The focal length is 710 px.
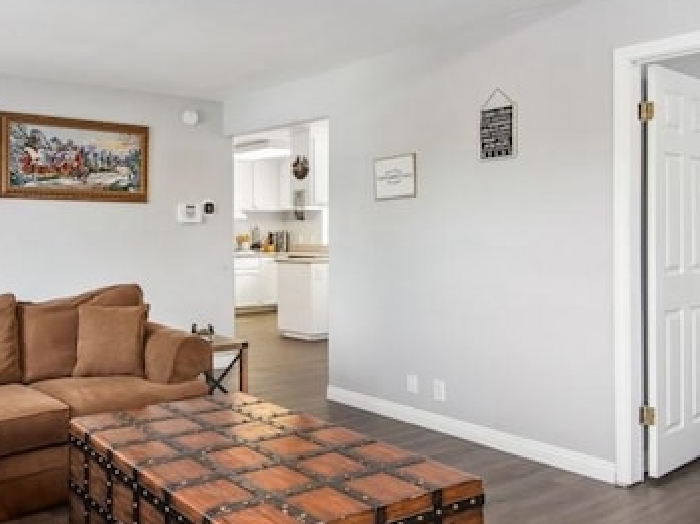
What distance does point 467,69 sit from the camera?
418cm

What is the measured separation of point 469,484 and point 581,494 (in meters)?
1.59

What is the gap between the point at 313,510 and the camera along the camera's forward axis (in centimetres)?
180

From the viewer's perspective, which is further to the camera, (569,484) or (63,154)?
(63,154)

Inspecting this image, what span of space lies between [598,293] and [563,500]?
100cm

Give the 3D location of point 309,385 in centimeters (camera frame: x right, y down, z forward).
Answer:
(-33, 98, 559)

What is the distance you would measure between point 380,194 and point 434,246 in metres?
0.56

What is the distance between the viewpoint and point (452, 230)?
4.29 m

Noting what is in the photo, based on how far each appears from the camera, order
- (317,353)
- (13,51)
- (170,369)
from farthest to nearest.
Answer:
(317,353) → (13,51) → (170,369)

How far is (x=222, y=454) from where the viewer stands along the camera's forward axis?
2.22 meters

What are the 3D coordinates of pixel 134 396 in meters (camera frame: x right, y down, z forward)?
(-1.02, 0.63, 3.22)

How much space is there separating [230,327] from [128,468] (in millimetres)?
3975

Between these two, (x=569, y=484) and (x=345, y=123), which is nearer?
(x=569, y=484)

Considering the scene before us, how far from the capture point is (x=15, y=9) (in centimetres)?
333

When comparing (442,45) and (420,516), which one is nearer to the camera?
(420,516)

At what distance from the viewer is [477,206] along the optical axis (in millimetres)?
4161

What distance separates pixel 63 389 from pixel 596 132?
9.39 feet

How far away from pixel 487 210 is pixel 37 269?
3.14 m

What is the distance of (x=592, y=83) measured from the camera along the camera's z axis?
3639mm

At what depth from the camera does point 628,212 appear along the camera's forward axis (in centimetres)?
352

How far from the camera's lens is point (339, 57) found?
4.65m

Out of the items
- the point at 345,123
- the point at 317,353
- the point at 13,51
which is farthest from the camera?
the point at 317,353

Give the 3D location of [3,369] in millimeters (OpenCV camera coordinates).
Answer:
(-1736, 542, 3329)
